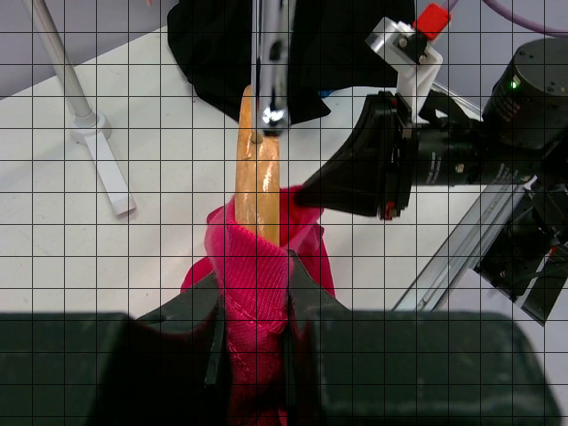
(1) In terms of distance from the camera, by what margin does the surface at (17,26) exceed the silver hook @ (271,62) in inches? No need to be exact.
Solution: Looks like 19 inches.
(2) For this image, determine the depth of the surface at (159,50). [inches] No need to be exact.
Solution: 27 inches or so.
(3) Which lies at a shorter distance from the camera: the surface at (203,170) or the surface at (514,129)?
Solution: The surface at (514,129).
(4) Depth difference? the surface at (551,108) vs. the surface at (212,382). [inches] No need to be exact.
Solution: It's 6 inches farther away.
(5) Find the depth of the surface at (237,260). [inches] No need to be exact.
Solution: I'd estimate 3 inches.
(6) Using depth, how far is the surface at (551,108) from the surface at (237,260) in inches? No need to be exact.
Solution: Just about 10 inches.
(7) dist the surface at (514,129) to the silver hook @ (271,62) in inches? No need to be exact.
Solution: Estimated: 10 inches.
